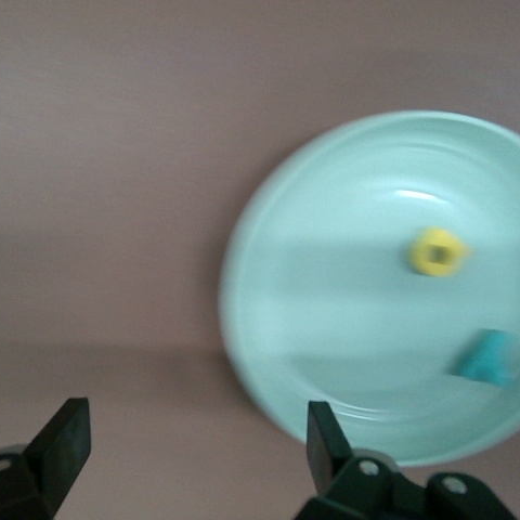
<question>How far left or right, up or down, and forward or back must the fingertips move to reach the green plate seen at (330,319)?</question>
<answer>Right by 72 mm; up by 16 mm; forward by 86 mm</answer>
